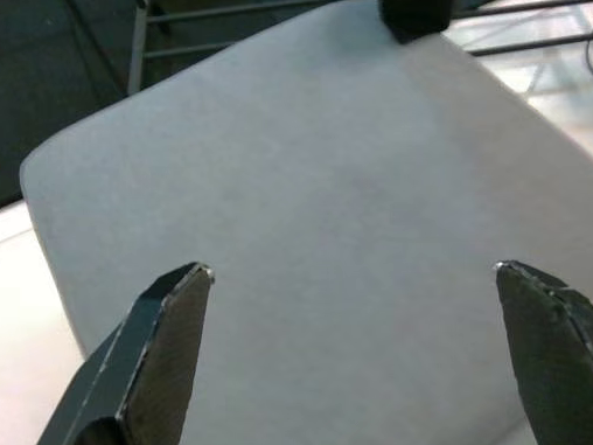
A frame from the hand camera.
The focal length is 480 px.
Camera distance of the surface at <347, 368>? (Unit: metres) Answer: Roughly 0.403 metres.
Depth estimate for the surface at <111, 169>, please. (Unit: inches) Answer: Roughly 21.7 inches.
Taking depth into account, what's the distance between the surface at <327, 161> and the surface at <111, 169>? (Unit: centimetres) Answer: Roughly 24.6 centimetres.
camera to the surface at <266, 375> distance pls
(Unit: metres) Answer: Roughly 0.412 metres.
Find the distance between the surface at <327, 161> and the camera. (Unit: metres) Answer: Roughly 0.527 metres.
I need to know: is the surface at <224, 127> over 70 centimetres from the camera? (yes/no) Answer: No.
